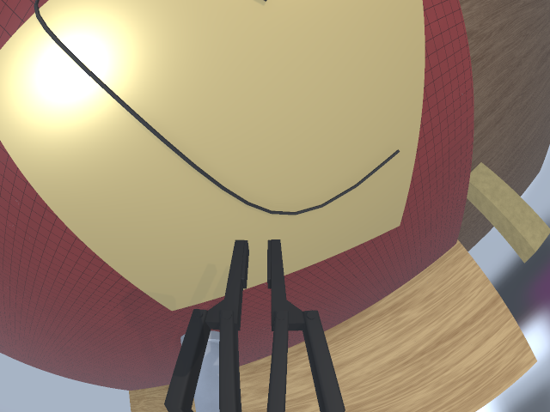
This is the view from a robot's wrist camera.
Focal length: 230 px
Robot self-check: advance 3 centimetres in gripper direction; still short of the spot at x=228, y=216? yes
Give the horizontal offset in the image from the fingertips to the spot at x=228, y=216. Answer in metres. left 0.031 metres
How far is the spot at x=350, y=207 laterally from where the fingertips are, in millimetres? right 97 millimetres
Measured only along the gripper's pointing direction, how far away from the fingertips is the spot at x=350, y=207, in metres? 0.090 metres
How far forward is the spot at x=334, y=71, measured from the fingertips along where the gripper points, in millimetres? 75 millimetres
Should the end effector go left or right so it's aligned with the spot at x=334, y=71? right
